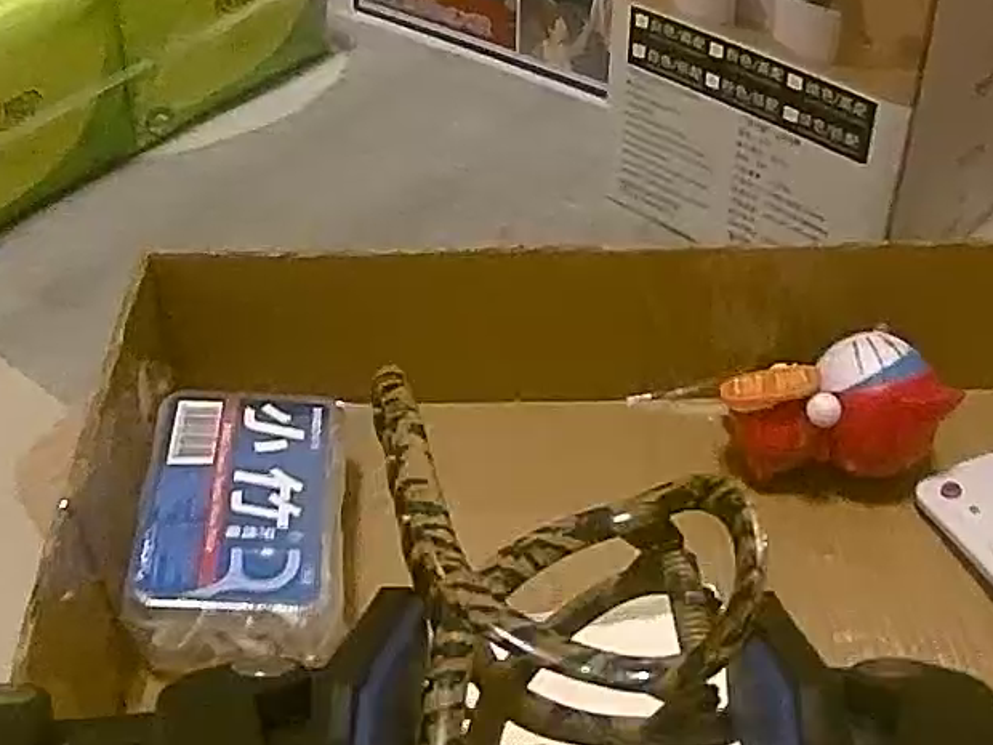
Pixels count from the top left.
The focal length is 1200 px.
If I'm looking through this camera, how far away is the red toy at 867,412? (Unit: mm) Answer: 349 mm
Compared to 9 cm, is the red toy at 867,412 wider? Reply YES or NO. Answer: NO
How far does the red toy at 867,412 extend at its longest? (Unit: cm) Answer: 6.7 cm
